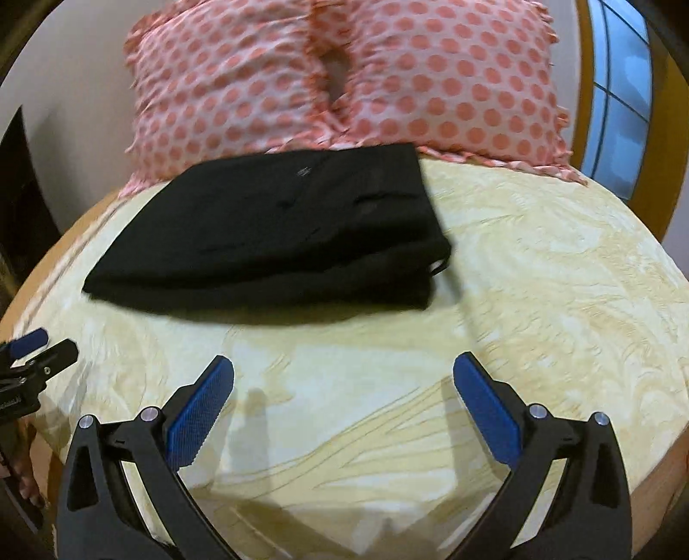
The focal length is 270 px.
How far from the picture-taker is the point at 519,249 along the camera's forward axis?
0.162m

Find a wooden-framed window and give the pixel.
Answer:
(619, 85)

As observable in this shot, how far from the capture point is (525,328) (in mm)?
114

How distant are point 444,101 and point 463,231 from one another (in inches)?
9.57

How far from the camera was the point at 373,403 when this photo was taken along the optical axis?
103mm

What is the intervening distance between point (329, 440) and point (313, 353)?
0.143 ft

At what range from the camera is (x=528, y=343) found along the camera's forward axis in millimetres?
108

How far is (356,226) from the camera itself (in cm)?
13.3

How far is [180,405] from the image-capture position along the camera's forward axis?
6.6 centimetres

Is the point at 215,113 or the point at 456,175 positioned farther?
the point at 215,113

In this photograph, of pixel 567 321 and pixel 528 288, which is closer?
pixel 567 321

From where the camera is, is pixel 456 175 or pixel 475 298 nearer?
pixel 475 298

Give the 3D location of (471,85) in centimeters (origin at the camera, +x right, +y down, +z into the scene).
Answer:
(17.6, -27.0, 26.5)

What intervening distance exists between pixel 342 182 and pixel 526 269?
0.474ft

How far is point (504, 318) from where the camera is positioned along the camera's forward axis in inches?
4.78

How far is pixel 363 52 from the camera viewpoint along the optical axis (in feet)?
0.972

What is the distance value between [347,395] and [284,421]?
0.029 meters

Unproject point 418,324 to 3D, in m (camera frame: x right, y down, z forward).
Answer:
(0.037, 0.022, 0.130)
